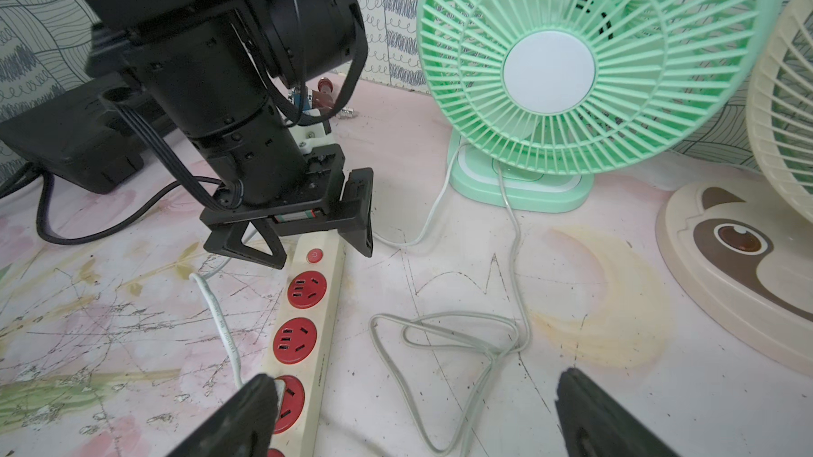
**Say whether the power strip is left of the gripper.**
Yes.

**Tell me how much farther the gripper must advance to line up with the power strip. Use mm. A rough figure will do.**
133 millimetres more.

